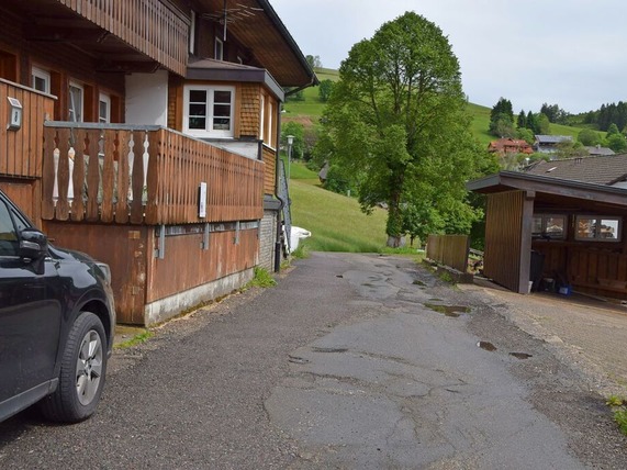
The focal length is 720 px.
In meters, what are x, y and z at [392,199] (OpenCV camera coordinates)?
(4.98, -2.25, 45.58)

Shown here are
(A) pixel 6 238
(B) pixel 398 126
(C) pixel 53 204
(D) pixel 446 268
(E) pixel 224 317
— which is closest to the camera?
(A) pixel 6 238

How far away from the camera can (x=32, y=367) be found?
456cm

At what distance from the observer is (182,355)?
7.99 metres

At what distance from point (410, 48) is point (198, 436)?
4131 centimetres

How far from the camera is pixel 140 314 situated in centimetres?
906

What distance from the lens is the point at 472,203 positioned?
207 feet

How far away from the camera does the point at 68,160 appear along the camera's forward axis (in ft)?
29.7

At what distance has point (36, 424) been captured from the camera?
523 centimetres

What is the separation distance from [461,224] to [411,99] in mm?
15853

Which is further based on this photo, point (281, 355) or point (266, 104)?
point (266, 104)

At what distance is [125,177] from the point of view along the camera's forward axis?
906cm

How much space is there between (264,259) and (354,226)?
41.3m

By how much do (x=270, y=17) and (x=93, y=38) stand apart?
7.17 metres

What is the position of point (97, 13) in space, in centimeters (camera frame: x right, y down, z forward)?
(-349, -357, 1169)

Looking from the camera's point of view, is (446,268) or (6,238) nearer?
(6,238)

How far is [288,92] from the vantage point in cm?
2649

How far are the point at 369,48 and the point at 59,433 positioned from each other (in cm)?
4140

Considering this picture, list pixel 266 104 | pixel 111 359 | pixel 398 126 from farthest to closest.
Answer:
pixel 398 126 → pixel 266 104 → pixel 111 359

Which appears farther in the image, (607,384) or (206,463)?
(607,384)

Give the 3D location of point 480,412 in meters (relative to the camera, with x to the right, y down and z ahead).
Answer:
(1.49, 1.58, 6.45)

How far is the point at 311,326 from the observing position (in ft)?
35.0

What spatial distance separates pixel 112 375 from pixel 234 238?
7.34 metres
